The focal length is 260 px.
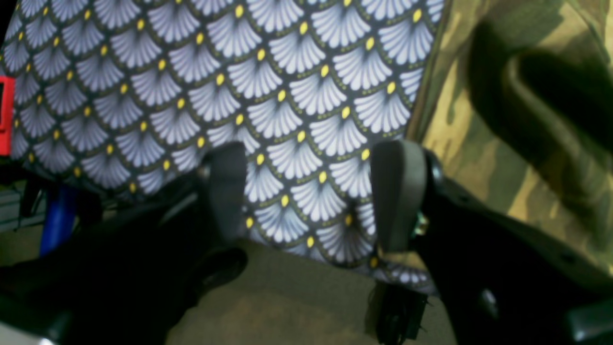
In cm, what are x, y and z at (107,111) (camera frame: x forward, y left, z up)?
(16.8, 13.3, 4.2)

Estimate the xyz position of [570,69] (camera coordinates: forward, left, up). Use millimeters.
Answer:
(121, -123, 50)

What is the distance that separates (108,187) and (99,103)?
0.180 ft

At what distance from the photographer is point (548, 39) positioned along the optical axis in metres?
0.12

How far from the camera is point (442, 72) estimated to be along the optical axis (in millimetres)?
139

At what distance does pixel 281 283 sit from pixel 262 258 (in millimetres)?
121

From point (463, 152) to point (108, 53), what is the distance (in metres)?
0.22

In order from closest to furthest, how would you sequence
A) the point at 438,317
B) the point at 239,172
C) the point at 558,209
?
the point at 239,172 < the point at 558,209 < the point at 438,317

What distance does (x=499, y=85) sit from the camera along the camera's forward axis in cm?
12.5

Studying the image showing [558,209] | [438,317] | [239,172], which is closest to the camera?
[239,172]

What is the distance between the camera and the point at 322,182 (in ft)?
0.51

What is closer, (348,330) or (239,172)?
(239,172)

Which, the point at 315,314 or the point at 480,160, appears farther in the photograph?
the point at 315,314

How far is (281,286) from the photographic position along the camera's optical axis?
1.01m

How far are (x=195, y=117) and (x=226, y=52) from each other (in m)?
0.04

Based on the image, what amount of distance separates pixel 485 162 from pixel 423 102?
4.6cm

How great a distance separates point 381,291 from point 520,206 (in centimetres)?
93.9

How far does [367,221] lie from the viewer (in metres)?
0.15

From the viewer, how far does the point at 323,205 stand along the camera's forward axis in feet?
0.51

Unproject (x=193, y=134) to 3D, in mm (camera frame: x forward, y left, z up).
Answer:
(162, 74, 25)

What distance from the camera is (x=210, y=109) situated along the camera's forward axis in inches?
6.29

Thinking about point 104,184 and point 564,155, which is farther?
point 104,184

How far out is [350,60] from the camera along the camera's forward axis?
150mm
